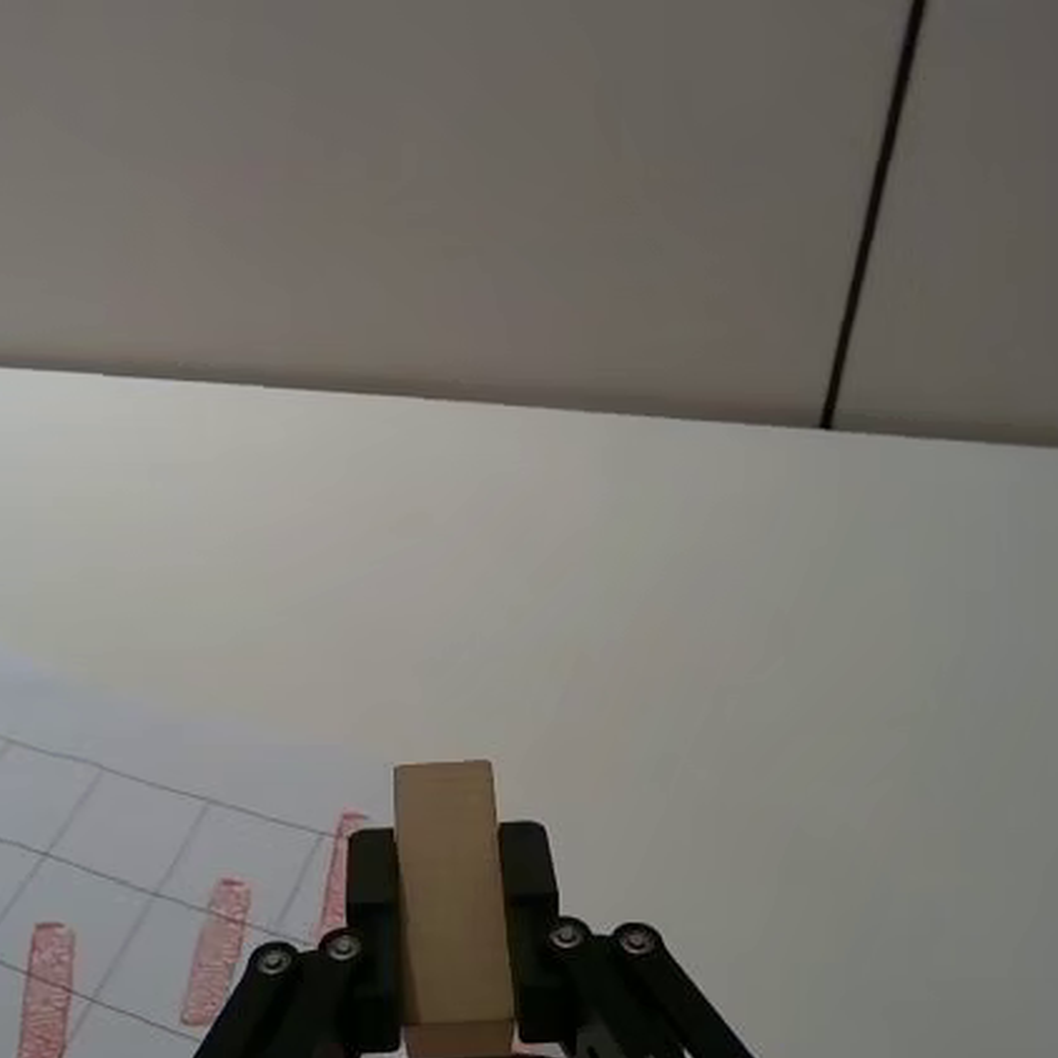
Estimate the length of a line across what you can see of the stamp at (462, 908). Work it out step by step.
Physical span ~ 1.7 cm
Endpoints: (401, 912), (504, 906)
Apparent span = sqrt((504 - 401)**2 + (912 - 906)**2) = 103 px
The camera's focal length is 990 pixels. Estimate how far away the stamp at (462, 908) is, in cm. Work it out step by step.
Distance from the camera = focal length * physical span / apparent span = 990 * 1.7 / 103 = 16.3 cm
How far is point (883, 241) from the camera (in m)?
0.335
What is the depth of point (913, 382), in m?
0.369
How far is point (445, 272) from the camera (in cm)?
39.1
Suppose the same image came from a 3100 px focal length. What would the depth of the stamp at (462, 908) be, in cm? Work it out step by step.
Distance from the camera = focal length * physical span / apparent span = 3100 * 1.7 / 103 = 51.2 cm
